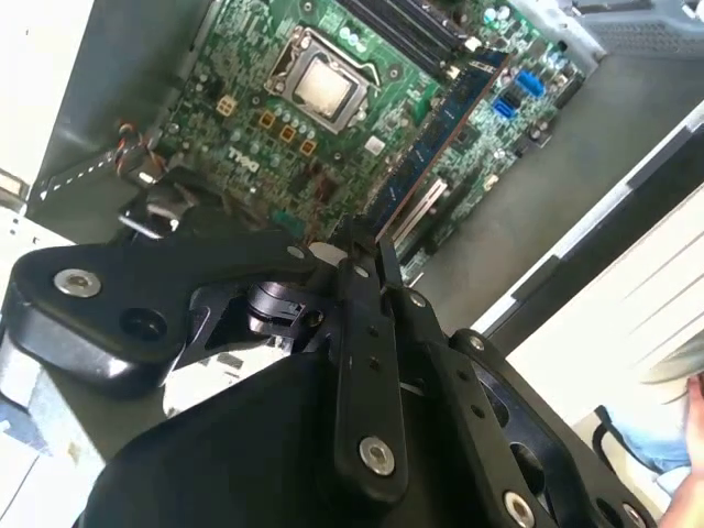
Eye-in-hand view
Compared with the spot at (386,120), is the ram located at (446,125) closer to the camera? yes
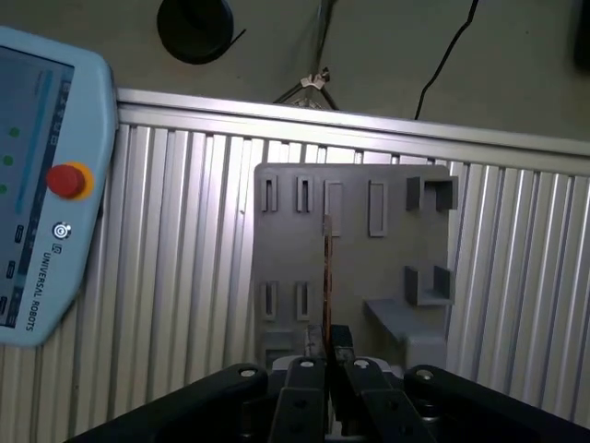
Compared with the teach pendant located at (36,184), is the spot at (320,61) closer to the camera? no
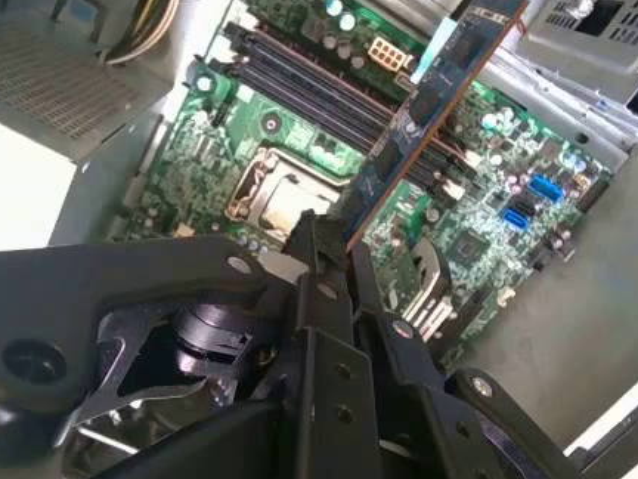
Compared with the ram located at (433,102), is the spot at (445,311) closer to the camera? no
